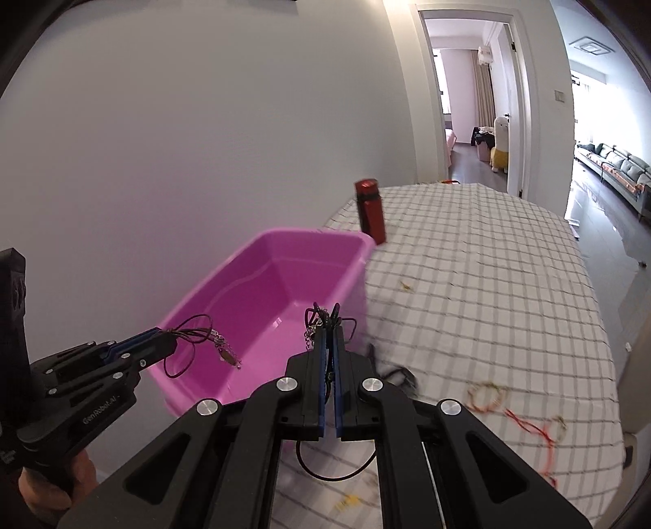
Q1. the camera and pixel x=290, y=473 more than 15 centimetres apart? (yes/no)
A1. yes

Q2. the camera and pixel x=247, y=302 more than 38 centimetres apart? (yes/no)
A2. yes

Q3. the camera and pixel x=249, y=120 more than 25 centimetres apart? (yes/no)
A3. yes

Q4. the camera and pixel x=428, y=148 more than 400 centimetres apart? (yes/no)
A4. no

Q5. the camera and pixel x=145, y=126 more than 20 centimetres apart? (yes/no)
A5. yes

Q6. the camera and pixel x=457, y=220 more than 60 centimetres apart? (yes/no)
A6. yes

